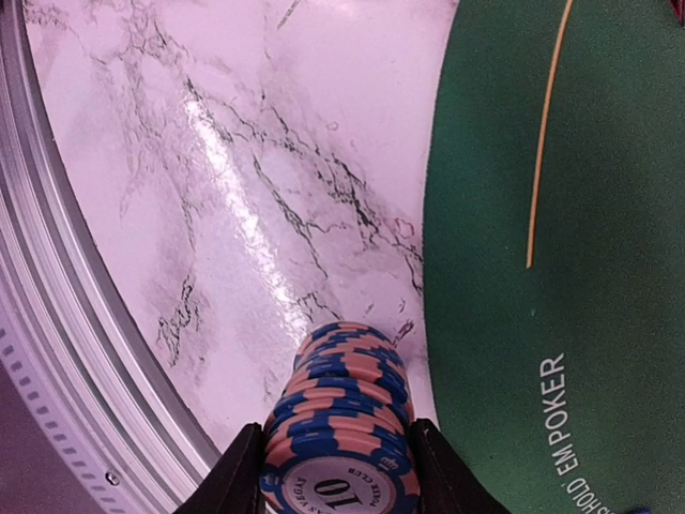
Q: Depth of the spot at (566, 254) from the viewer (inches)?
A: 4
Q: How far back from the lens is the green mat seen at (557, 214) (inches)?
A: 4
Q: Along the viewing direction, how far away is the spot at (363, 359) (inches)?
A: 4
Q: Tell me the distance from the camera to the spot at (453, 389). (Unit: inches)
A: 5
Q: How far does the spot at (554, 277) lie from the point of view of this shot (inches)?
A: 4
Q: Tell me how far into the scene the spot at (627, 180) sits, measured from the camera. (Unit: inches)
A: 4
